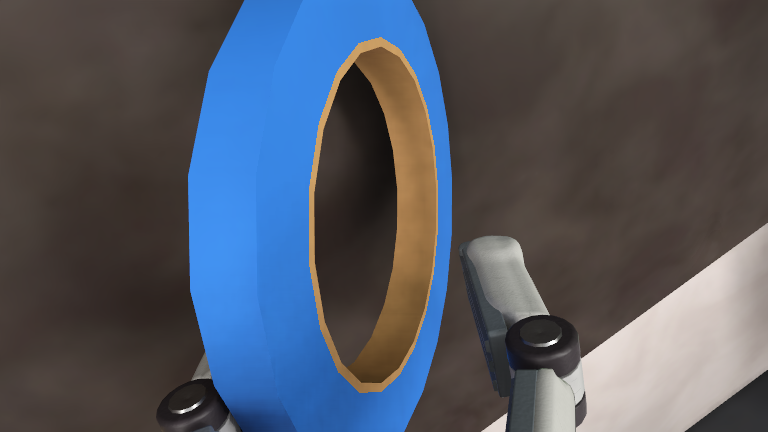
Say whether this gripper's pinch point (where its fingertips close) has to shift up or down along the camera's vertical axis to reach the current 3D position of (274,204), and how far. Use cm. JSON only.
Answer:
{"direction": "up", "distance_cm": 2.5}

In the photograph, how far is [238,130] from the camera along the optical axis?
0.292 ft

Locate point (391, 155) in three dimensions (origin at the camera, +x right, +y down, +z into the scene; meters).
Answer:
(0.002, -0.019, 0.192)

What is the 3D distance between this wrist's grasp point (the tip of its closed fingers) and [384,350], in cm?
2.8

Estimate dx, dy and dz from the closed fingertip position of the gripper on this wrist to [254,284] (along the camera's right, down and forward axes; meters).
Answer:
(-0.017, -0.013, -0.041)

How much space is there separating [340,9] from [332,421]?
7.7 centimetres

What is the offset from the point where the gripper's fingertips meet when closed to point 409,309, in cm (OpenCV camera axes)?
(0.9, 0.3, 3.8)

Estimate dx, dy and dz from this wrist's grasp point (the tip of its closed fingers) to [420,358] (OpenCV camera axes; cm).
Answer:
(1.2, 1.6, 3.4)

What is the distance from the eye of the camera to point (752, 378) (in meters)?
2.864

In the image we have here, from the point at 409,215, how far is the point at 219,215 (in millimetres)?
93

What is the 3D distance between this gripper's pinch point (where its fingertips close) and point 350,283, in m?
0.087

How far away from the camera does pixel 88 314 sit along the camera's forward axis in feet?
0.577

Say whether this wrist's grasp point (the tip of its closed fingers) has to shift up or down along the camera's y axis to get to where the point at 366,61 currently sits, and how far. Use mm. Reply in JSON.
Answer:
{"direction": "up", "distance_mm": 61}

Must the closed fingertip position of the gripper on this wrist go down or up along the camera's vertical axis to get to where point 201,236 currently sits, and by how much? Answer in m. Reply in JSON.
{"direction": "up", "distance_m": 0.020}

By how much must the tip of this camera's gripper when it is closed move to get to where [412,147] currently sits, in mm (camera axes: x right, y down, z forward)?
(10, -43, 43)

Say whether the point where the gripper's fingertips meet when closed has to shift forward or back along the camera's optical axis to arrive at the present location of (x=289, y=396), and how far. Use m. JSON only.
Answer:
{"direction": "back", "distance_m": 0.031}

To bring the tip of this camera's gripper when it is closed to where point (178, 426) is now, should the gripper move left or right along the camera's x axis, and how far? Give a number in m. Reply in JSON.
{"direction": "left", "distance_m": 0.032}

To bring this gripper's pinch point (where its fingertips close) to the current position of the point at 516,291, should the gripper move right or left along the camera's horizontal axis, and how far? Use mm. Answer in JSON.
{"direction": "right", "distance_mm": 27}

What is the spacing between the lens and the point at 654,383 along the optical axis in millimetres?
2419

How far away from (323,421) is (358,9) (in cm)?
7.9
